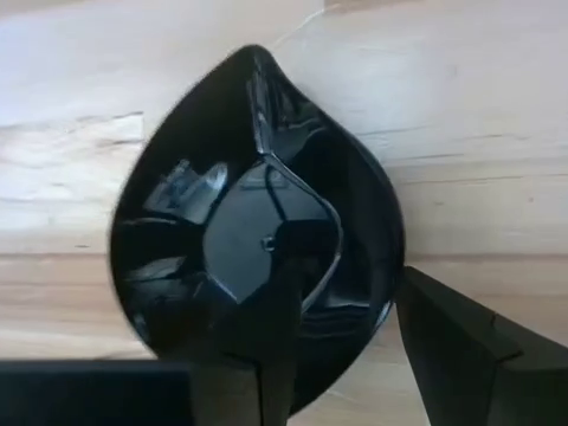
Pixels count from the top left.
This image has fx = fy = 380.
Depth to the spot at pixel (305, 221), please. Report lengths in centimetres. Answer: 10.6 cm
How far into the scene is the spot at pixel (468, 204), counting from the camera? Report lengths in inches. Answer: 4.6 in
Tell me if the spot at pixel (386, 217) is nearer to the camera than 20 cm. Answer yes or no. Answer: Yes
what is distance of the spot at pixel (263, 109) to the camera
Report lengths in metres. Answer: 0.107 m
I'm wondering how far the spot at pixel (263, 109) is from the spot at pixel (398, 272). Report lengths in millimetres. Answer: 59 mm
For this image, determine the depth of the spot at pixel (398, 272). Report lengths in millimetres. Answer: 102 mm
